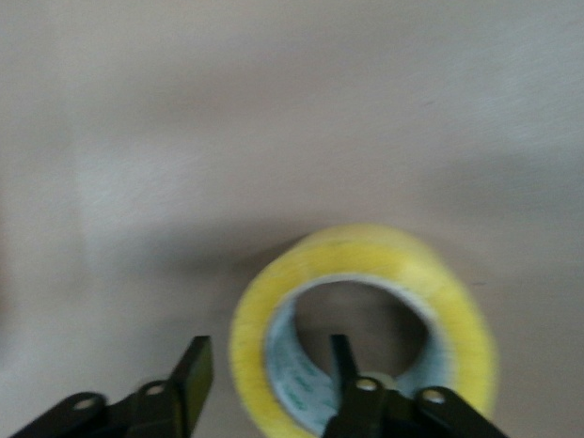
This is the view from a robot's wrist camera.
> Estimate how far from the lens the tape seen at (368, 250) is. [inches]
5.9
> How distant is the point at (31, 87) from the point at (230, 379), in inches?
8.9
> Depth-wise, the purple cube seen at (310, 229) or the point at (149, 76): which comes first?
no purple cube in view
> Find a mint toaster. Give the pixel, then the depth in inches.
mint toaster not found
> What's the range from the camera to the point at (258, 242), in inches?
8.2
